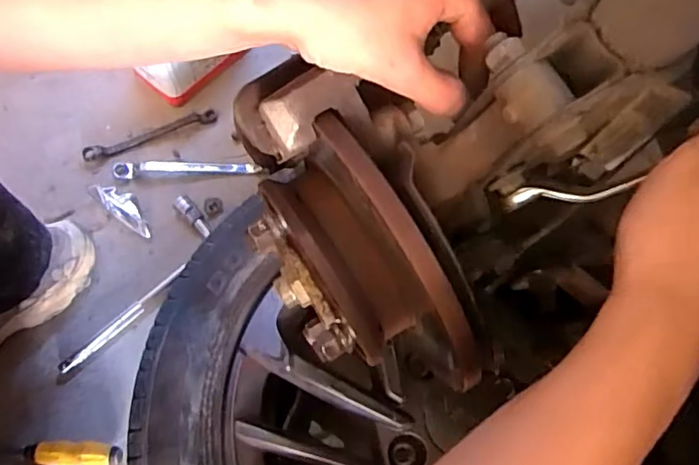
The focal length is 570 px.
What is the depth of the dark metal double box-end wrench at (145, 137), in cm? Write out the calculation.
Edge pixels: (82, 157), (217, 114)
Actual size across the line of sight ≈ 20.3 cm
Size in pixels = √((217 - 82)² + (157 - 114)²) = 142 px
Distance from the camera = focal length × actual size / size in pixels = 570 × 20.3 / 142 = 81.5 cm
